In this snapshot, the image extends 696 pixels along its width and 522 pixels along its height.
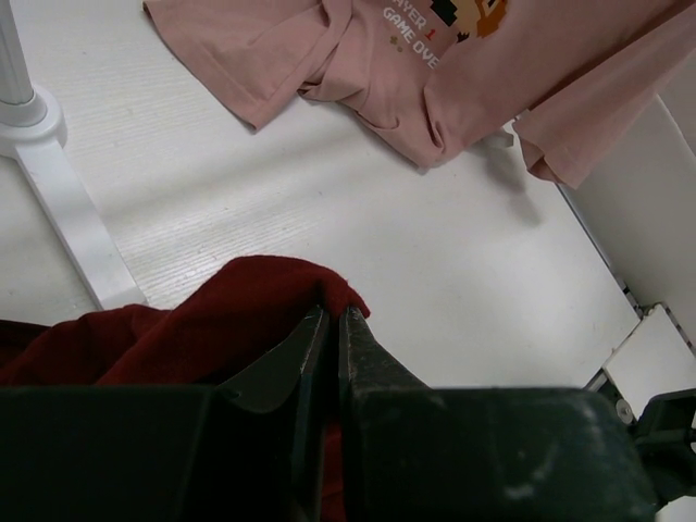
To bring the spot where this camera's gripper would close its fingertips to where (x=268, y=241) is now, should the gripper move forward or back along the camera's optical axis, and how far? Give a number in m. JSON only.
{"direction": "forward", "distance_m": 0.252}

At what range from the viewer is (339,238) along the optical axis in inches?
17.24

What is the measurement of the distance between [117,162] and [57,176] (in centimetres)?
5.3

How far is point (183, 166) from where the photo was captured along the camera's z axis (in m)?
0.389

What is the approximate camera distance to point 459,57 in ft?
1.656

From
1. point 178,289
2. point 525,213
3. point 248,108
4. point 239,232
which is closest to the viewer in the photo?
point 178,289

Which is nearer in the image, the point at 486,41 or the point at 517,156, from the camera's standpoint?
the point at 486,41

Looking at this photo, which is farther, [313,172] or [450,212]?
[450,212]

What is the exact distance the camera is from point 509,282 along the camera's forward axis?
52.4 cm

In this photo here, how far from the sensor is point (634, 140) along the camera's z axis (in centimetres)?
57.9

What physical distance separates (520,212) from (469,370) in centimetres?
24.3

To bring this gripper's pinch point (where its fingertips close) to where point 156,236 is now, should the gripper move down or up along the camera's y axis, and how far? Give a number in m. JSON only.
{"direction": "up", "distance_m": 0.042}

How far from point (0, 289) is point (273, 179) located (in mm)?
237

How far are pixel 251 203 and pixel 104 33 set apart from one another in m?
0.211

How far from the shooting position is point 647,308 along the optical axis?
2.115 ft

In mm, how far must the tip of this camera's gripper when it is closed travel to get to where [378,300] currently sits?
287

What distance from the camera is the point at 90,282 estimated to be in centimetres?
31.1

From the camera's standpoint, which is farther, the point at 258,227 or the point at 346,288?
the point at 258,227

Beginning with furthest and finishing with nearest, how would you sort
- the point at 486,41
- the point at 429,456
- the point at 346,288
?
the point at 486,41, the point at 346,288, the point at 429,456

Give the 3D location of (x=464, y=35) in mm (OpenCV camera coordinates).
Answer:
(136, -278, 505)

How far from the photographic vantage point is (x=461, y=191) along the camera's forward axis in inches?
21.17

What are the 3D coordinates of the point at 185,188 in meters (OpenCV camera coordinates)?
(-0.150, -0.071, 0.383)

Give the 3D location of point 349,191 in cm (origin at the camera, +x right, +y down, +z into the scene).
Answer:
(-0.2, -8.1, 46.2)

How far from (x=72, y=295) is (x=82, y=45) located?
236mm

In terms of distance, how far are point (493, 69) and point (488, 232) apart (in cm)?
19.1

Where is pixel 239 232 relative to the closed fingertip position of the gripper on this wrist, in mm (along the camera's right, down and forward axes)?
(-97, -48, 243)

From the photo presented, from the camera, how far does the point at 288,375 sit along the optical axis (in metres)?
0.085
